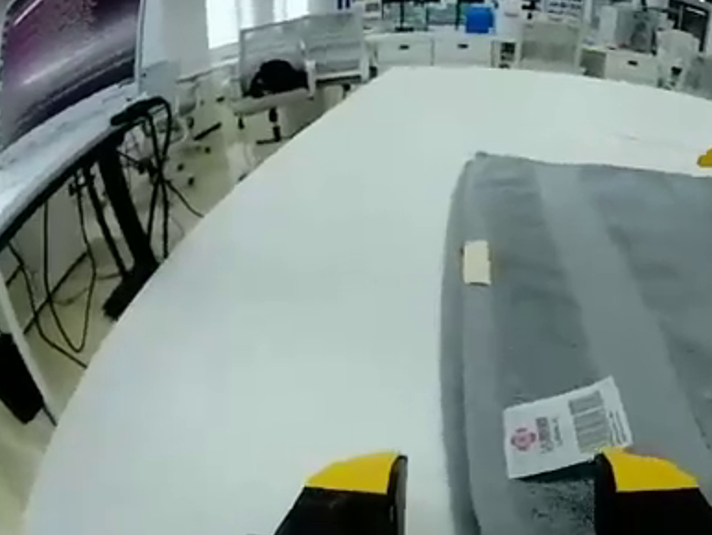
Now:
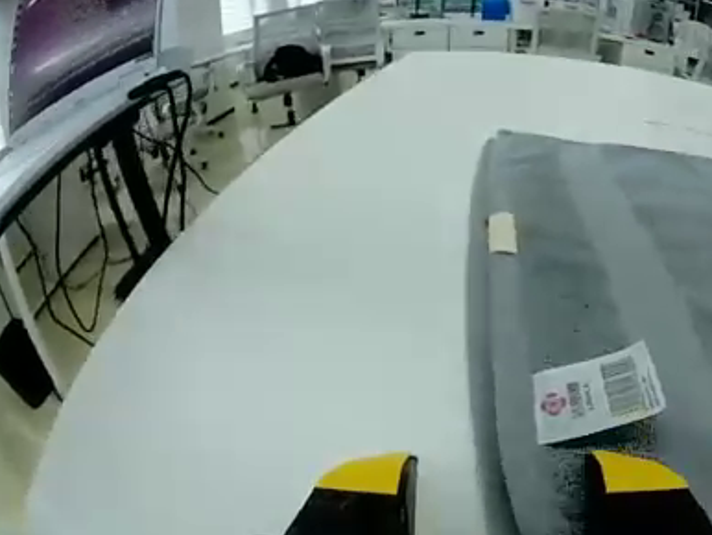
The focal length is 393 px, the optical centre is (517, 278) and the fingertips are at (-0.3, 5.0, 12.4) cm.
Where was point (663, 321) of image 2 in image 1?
[634, 350]
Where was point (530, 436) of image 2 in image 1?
[500, 470]
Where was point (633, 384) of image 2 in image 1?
[601, 420]
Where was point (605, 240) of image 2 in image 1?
[579, 267]
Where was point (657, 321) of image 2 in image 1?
[629, 351]
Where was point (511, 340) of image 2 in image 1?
[483, 373]
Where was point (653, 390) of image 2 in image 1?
[621, 425]
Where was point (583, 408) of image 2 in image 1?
[552, 443]
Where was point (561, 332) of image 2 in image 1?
[532, 364]
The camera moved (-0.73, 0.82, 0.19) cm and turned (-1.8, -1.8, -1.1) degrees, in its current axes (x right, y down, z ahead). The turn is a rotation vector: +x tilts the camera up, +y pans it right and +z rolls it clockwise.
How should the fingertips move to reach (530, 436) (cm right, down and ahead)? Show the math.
Match in image 1: (500, 470)
Lens distortion: too large to triangulate
Estimated depth ≈ 13.5 cm
Right of the camera ≈ 0.5 cm
Down from the camera ≈ 5.8 cm
Offset = (right, down, depth) - fingertips = (0.5, 5.8, 13.5) - (-0.3, 5.0, 12.4) = (0.8, 0.8, 1.1) cm
Is that point where the fingertips would close? maybe
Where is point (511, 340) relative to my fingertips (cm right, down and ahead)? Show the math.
Match in image 1: (483, 373)
Lens distortion: small
Corrected for the turn = (483, 373) rotated by (1.8, 1.8, 1.1) degrees = (494, 359)
Shift in y = 359 - 340 = 19 px
Pixels from centre = 359 - 278 = 81 px
Depth = (focal length × move down - pixels from centre × move ahead) / shift = (393 × 0.82 - 81 × 0.19) / 19 = (322.26 - 15.39) / 19 = 306.87 / 19 = 16.2 cm
Right of the camera = (x - centre x) × depth / focal length = (511 - 517) × 16.2 / 393 = -0.2 cm
Down from the camera = (y - centre y) × depth / focal length = (340 - 278) × 16.2 / 393 = 2.6 cm
Offset = (right, down, depth) - fingertips = (-0.2, 2.6, 16.2) - (-0.3, 5.0, 12.4) = (0.1, -2.4, 3.8) cm
Is that point where the fingertips would close? no
